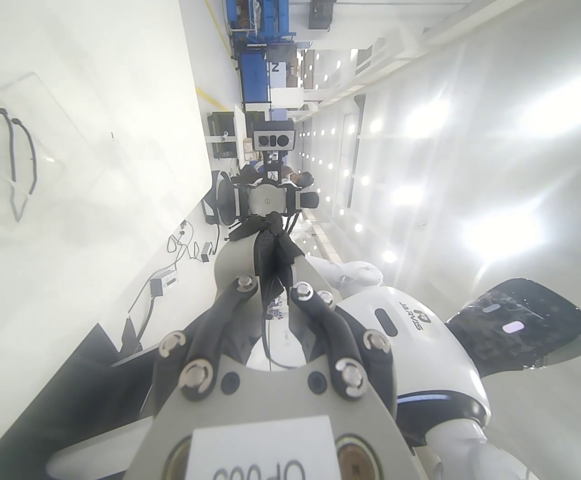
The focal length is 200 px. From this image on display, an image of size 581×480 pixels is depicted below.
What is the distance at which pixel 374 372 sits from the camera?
2.48 inches

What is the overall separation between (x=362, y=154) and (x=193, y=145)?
5.706m

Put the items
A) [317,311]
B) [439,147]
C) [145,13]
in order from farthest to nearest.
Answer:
1. [439,147]
2. [145,13]
3. [317,311]

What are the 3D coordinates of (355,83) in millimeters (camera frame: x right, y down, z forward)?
(1910, -3913, 5116)

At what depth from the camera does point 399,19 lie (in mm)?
4068

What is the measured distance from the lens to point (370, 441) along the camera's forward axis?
0.157ft

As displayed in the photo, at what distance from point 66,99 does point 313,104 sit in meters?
7.328

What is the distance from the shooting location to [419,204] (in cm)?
382.9

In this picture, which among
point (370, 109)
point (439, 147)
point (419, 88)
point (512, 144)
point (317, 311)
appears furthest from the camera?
point (370, 109)

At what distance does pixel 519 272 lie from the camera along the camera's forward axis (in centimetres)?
249.7

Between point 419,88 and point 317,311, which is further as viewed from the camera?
point 419,88

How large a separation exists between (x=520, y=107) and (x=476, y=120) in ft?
1.580

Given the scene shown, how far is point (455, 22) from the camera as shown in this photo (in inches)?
132.91

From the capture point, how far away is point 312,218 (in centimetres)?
684.2

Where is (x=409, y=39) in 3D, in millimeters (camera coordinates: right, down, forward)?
(2520, -3858, 3935)

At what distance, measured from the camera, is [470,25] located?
3.273 m

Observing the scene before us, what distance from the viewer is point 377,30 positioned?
4.236 metres

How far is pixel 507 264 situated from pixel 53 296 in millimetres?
4007

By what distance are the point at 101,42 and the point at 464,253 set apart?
4.168 m

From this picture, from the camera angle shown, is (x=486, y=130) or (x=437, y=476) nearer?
(x=437, y=476)

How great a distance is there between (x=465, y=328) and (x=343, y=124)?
22.254ft

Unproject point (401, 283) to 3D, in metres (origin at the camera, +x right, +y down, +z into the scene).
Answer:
(2.492, 0.928, 4.152)

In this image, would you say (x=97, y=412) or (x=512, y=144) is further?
(x=512, y=144)
